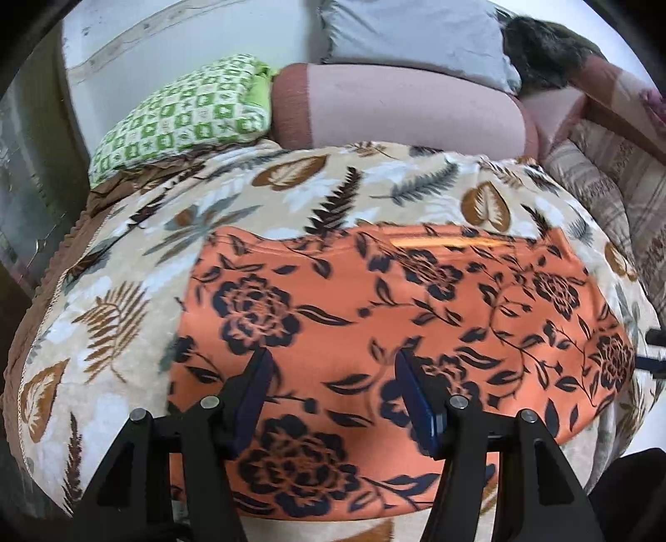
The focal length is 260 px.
1. Compared with the surface at (322, 224), is the surface at (444, 398) closer to the camera? (yes/no)
yes
2. Range to the surface at (197, 282) (cm)? Leave out the unit.
21
3. What is the depth value of the surface at (372, 97) (cm)? Leave out the unit.
48
4. From this vantage point, how far off is the surface at (375, 211) (cm)? Leave out the unit.
34
